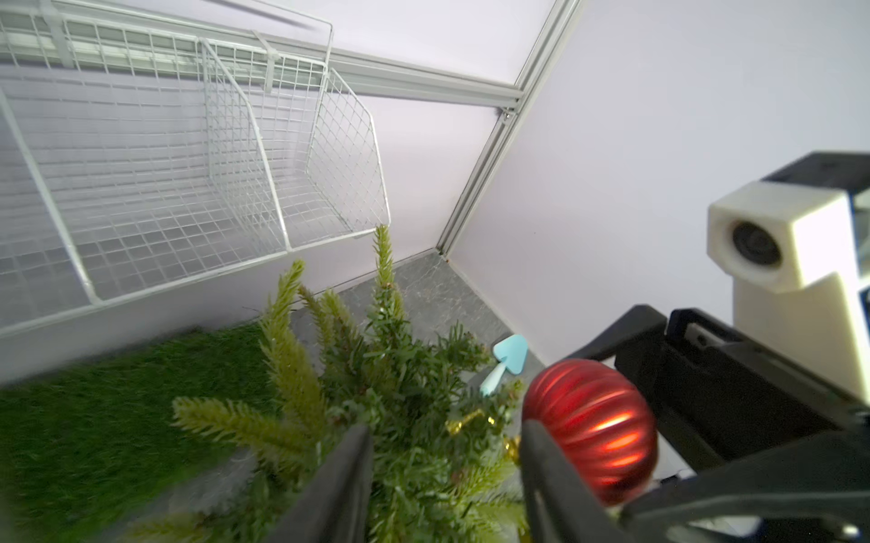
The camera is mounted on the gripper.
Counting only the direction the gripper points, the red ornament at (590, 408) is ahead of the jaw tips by 2.1 cm.
